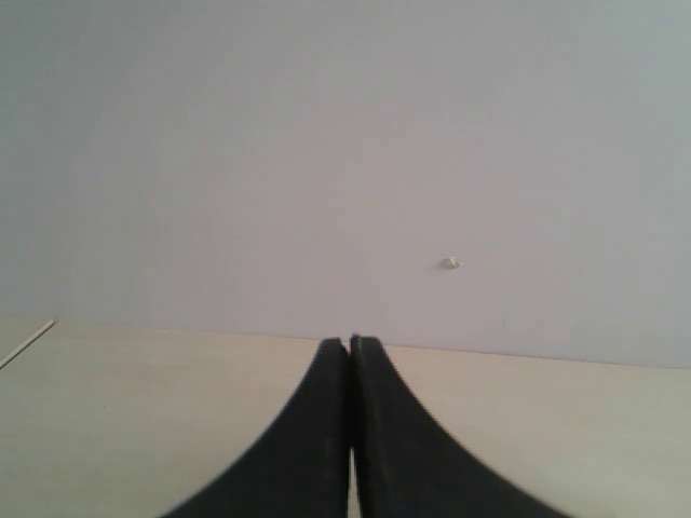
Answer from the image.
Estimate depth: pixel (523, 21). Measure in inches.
22.1 in
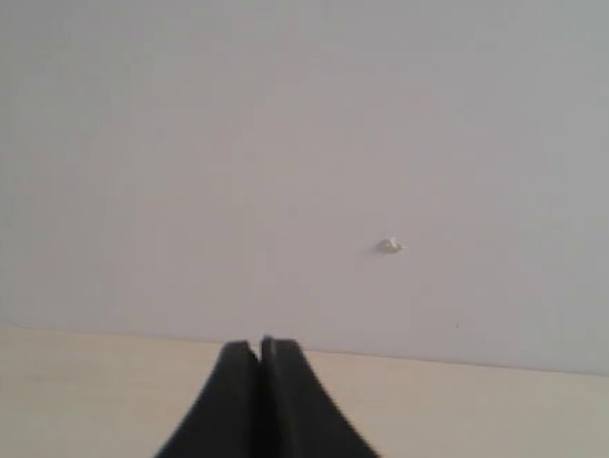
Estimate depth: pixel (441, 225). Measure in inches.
26.6 in
